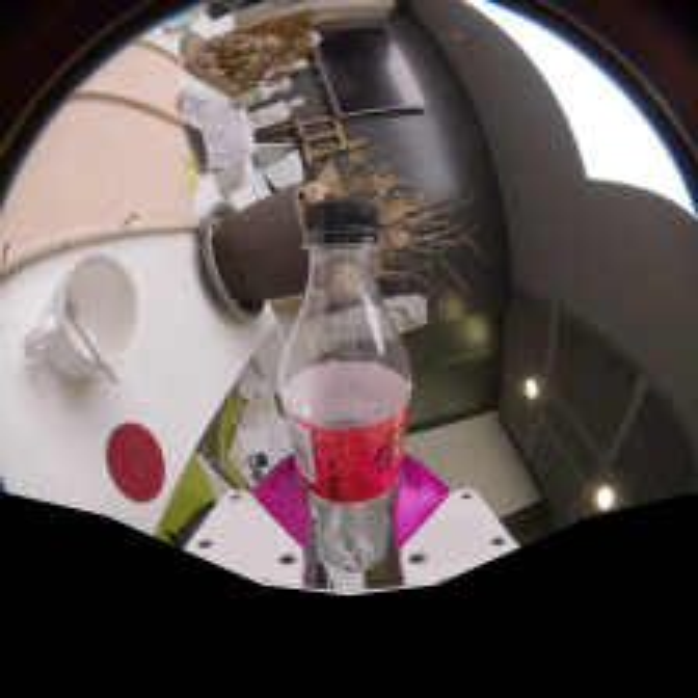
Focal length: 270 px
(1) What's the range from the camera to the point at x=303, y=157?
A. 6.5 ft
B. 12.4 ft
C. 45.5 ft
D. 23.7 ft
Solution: A
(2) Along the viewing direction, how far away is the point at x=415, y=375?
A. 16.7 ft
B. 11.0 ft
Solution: B
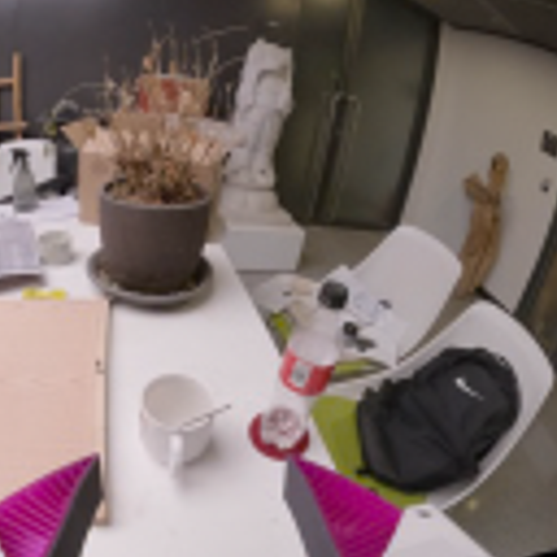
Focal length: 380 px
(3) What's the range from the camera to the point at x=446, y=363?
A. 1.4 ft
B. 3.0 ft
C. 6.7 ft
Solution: B
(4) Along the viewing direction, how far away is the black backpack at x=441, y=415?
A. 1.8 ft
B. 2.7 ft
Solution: B
